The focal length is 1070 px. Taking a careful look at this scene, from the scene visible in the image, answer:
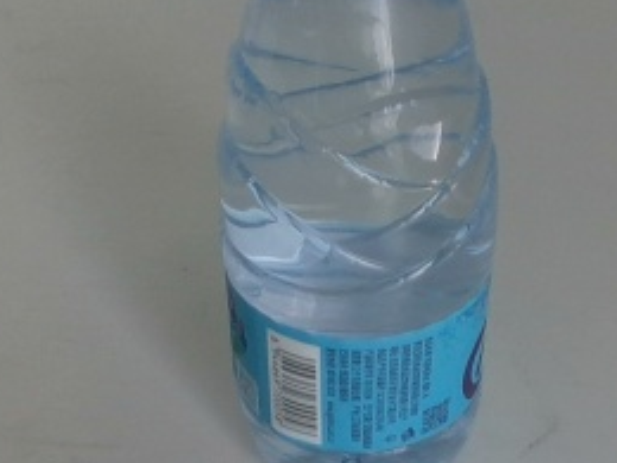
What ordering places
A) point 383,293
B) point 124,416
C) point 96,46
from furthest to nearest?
1. point 96,46
2. point 124,416
3. point 383,293

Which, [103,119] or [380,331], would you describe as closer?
[380,331]

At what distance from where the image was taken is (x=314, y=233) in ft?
0.751

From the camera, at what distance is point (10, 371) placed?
323mm

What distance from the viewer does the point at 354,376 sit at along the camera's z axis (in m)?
0.249

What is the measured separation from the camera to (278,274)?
23.9cm

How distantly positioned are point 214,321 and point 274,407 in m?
0.079

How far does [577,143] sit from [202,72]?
0.161m

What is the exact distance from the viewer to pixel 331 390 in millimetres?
252

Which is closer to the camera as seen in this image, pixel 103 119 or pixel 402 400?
pixel 402 400

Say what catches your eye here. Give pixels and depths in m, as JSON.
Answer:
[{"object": "bottle", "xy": [359, 236], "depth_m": 0.228}]

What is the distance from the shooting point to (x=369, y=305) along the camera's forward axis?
0.238m

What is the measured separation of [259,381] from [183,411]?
0.053 meters

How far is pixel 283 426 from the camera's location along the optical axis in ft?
0.873

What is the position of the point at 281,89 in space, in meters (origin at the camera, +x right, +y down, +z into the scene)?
(-0.005, -0.029, 0.218)

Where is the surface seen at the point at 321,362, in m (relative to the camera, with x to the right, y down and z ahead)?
(0.003, 0.030, 0.248)

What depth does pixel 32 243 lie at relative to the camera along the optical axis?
0.370m

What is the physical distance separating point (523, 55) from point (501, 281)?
16.0 centimetres
